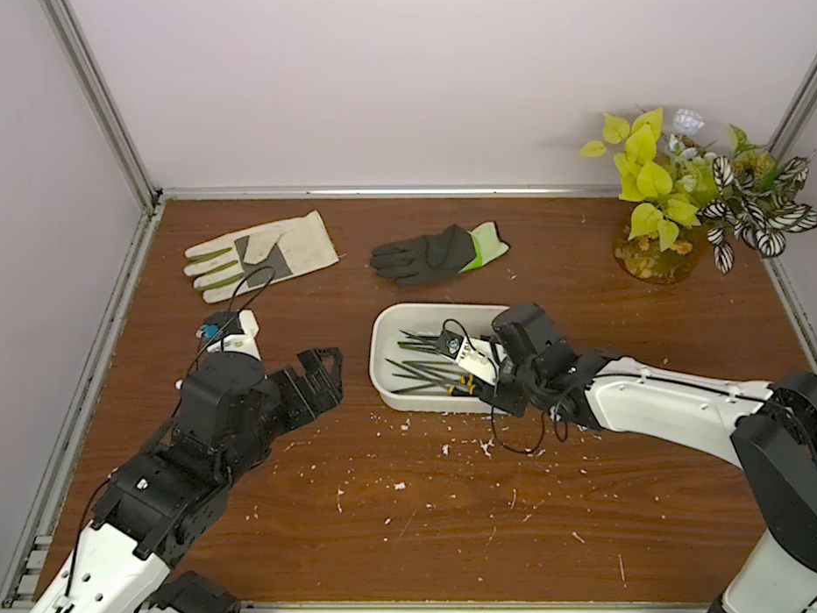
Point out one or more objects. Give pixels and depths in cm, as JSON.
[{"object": "amber glass plant vase", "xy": [642, 257], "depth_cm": 109.7}, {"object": "beige grey work glove", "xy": [223, 267], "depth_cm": 112.5}, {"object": "artificial green leafy plant", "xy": [664, 196], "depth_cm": 94.5}, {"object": "black green work glove", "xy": [438, 256], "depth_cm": 112.7}]
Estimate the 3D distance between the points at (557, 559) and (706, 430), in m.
0.390
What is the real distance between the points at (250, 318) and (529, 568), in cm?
48.4
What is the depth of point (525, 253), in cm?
113.8
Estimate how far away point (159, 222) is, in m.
1.221
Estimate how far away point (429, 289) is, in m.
1.104
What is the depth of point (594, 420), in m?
0.661
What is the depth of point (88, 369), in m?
1.061
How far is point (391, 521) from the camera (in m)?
0.852
